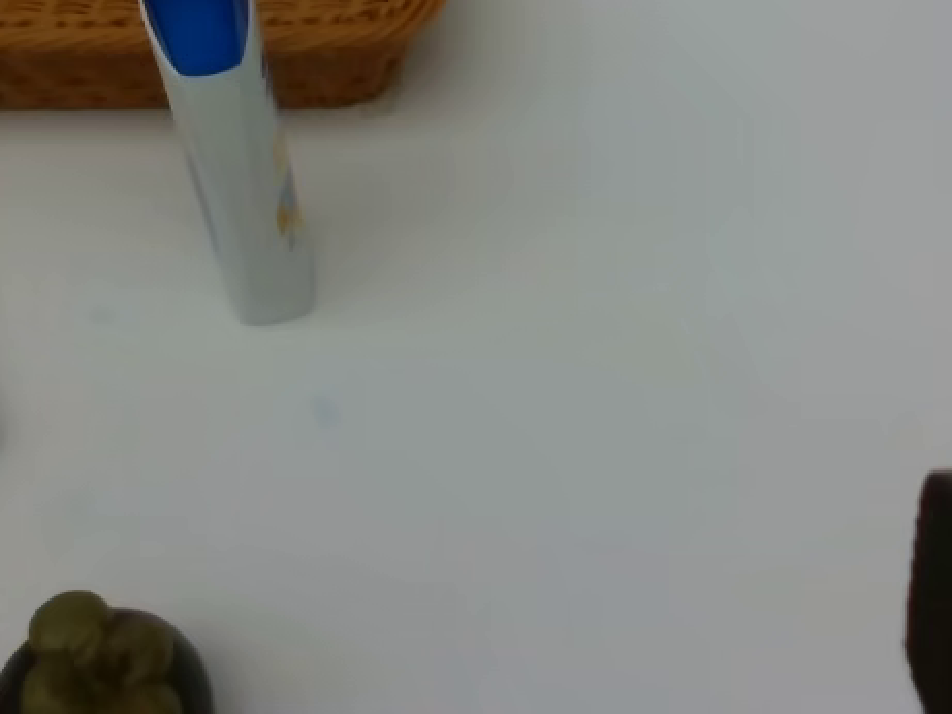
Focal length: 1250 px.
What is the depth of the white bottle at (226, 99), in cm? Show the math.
True size ≈ 3.1 cm
Opposite edges: (171, 112), (269, 89)
Apparent size = √((269 - 171)² + (112 - 89)²) = 101 px
Depth = focal length × true size / apparent size = 1250 × 3.1 / 101 = 38.4 cm
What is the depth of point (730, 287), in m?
0.466
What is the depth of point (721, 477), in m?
0.413
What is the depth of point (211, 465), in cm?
42.9
